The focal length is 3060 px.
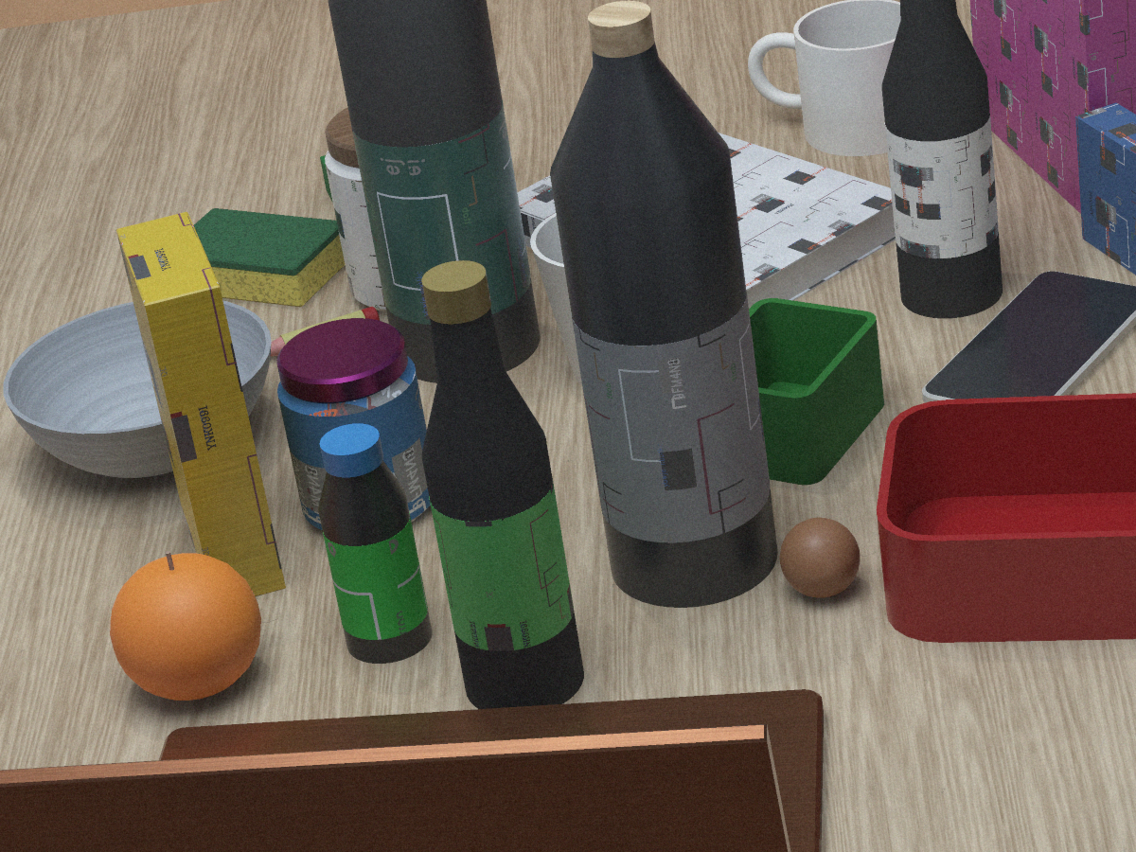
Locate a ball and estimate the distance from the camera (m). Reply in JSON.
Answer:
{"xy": [820, 558], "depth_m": 1.532}

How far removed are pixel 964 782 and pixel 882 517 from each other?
153mm

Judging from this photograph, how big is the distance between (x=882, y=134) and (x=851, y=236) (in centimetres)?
14.9

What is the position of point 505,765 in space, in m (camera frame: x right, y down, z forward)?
(-0.024, 0.128, 1.152)

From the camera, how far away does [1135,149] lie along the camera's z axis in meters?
1.757

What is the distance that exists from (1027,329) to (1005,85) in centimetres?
25.4

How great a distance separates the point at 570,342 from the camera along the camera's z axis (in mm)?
1757

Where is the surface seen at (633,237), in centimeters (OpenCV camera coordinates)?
(3.1, -9.0, 145.8)

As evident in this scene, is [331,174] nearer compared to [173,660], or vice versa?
[173,660]

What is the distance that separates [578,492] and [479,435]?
25.3 centimetres

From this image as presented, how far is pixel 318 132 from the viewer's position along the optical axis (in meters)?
2.133

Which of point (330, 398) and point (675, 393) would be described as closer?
point (675, 393)

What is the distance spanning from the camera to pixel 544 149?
6.756 feet

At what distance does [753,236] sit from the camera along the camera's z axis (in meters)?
1.855

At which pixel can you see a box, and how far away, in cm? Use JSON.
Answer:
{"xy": [201, 398], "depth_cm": 156.6}

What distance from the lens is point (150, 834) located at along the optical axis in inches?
47.18

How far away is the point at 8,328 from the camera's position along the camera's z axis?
6.361ft

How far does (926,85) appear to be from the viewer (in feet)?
5.628

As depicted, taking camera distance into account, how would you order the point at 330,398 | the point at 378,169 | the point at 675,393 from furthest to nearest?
the point at 378,169 → the point at 330,398 → the point at 675,393
